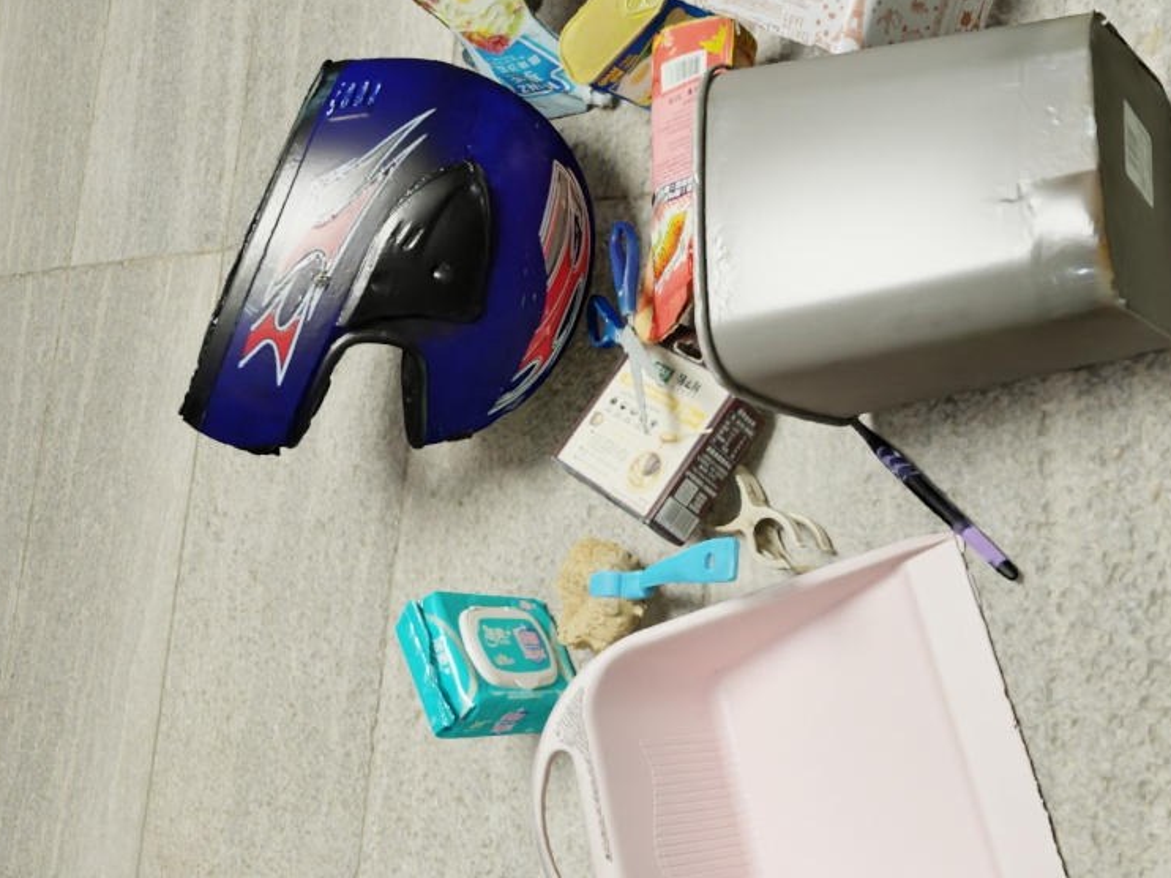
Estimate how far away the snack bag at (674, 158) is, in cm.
97.2
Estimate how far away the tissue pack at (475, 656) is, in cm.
101.2
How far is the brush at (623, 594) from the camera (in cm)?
93.1
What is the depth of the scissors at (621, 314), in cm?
97.0
